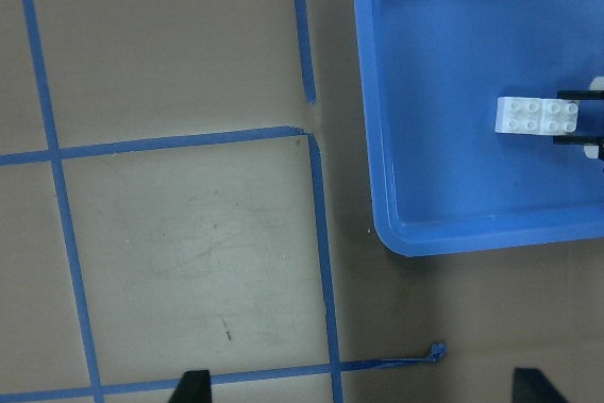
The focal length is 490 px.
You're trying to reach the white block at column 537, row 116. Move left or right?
right
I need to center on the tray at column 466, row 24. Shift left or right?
right
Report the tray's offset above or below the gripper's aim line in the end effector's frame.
183 millimeters up
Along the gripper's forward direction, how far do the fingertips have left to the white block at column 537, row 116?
approximately 292 millimeters
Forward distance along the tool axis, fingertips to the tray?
approximately 307 millimeters
